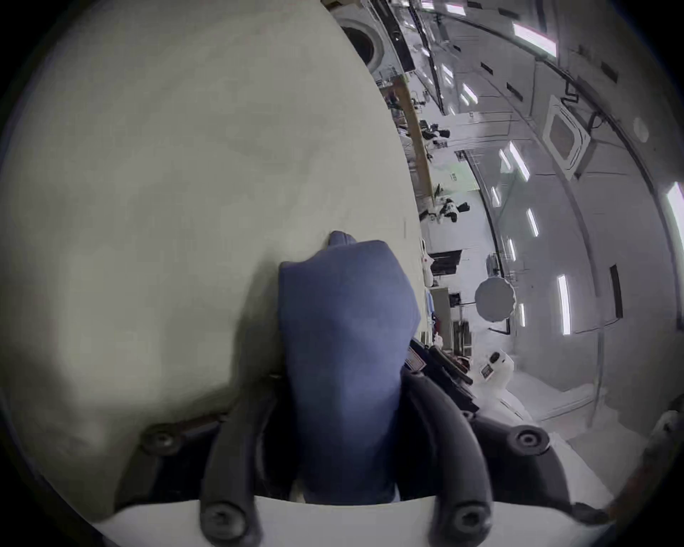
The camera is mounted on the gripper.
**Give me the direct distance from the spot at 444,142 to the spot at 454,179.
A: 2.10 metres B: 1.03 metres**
A

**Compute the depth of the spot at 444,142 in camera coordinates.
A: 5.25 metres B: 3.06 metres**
A

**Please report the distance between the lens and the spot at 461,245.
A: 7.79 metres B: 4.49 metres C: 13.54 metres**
B

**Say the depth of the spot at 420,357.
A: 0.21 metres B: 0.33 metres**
A

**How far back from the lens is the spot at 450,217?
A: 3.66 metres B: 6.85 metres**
A

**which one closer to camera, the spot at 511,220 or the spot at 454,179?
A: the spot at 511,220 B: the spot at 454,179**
B

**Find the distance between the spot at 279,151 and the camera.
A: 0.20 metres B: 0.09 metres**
B

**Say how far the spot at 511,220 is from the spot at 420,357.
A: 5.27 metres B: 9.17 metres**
B

